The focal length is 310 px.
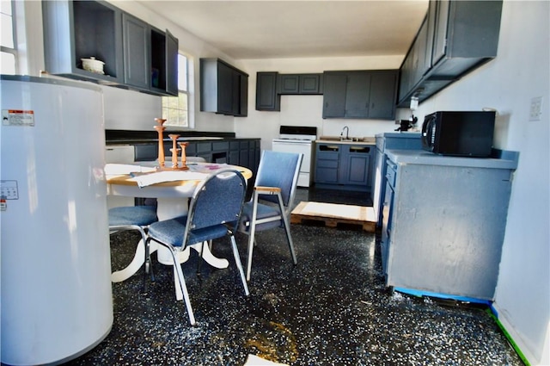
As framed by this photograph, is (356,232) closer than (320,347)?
No

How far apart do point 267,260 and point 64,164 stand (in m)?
1.64

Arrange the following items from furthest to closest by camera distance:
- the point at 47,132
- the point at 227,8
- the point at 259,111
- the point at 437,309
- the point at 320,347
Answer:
the point at 259,111
the point at 227,8
the point at 437,309
the point at 320,347
the point at 47,132

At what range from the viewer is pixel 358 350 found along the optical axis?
1479mm

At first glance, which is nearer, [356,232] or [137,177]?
[137,177]

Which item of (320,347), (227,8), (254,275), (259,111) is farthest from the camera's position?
(259,111)

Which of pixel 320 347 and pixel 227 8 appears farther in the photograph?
pixel 227 8

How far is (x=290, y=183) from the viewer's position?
7.89ft

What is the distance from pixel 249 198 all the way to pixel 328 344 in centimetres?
319

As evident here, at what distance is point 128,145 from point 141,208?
93 centimetres

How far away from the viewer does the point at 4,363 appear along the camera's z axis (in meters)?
1.27

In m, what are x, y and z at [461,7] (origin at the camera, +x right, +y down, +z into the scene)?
(1.23, -1.16, 2.07)

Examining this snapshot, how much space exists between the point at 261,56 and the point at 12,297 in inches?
234

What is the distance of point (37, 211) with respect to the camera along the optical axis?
119 centimetres

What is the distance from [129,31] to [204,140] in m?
1.56

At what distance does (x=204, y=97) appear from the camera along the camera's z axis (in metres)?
5.27

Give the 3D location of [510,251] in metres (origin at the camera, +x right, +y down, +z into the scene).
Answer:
(1.29, 0.38, 1.71)

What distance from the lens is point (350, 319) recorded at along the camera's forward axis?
1.73m

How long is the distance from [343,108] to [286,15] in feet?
8.23

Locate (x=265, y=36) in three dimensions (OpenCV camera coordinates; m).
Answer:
(-0.16, -2.30, 4.93)

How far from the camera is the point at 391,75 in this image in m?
5.73

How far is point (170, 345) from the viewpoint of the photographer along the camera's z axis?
58.2 inches

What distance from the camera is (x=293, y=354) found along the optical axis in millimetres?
1441
